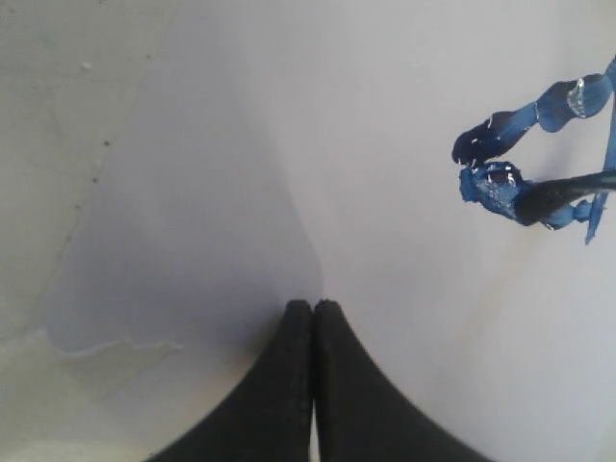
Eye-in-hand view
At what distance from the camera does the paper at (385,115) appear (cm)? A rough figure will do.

13cm

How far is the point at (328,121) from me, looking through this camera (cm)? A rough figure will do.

12cm

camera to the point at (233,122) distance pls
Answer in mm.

108mm

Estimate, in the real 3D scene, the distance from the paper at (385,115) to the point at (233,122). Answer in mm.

47mm

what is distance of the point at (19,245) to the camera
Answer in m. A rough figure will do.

0.09m

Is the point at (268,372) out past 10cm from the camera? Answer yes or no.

No

